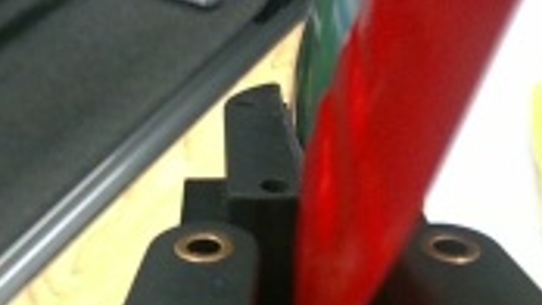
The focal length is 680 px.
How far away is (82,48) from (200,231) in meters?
1.644

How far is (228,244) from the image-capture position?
0.078m

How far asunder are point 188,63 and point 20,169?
43.1 centimetres

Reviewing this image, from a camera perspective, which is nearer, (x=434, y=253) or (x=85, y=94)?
(x=434, y=253)

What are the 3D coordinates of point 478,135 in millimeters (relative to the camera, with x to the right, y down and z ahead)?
(105, -8, 349)

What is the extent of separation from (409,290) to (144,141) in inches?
52.14

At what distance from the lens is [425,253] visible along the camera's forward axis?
77 millimetres

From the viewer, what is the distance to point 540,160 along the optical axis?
311mm

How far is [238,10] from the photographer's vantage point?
5.369ft

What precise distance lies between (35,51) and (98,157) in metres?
0.467

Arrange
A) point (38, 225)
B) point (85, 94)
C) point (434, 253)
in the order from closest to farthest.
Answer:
point (434, 253), point (38, 225), point (85, 94)

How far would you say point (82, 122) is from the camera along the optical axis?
1.443m

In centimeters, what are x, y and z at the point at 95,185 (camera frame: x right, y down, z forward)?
(-34.2, 6.4, 130.0)

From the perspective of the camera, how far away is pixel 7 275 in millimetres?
1177

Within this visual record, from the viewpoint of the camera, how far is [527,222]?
0.306 m

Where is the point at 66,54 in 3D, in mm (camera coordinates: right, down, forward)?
(-497, -238, 1635)

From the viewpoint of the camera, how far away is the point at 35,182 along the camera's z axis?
4.382 feet

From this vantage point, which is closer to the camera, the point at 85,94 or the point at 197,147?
the point at 197,147

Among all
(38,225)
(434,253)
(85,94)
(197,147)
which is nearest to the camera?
(434,253)

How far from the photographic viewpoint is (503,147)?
1.114 feet

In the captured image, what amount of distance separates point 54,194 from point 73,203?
0.055m

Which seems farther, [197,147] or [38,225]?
[38,225]

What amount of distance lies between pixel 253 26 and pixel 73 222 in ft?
2.042
